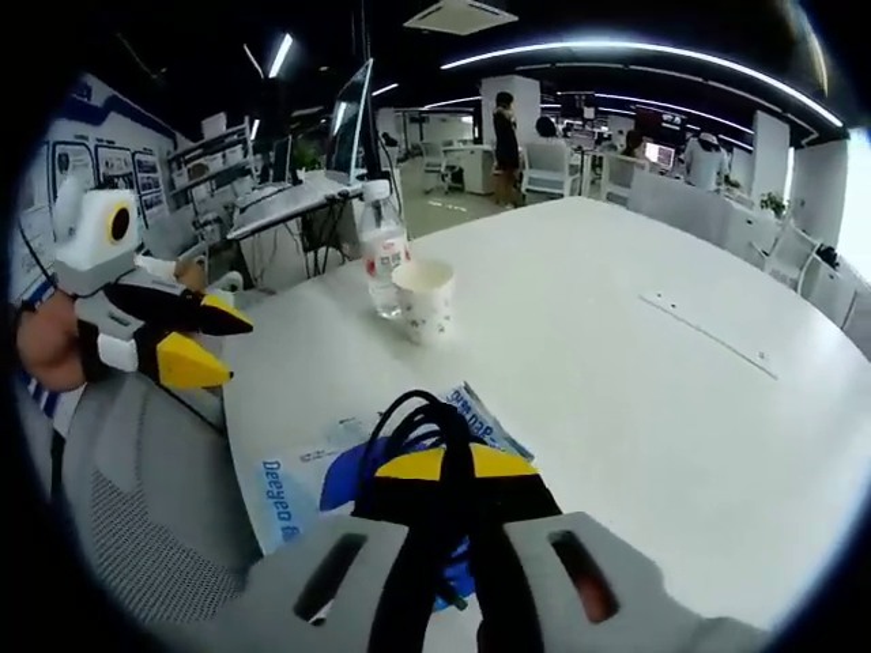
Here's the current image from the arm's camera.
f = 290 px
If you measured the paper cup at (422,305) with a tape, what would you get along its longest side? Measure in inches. 3.9 in.
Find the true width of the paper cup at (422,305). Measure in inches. 2.2 in.
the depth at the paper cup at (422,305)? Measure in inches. 11.5 in.
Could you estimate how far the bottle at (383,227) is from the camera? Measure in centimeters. 31.1 cm.
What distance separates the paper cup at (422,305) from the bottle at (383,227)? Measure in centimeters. 10.3 cm.
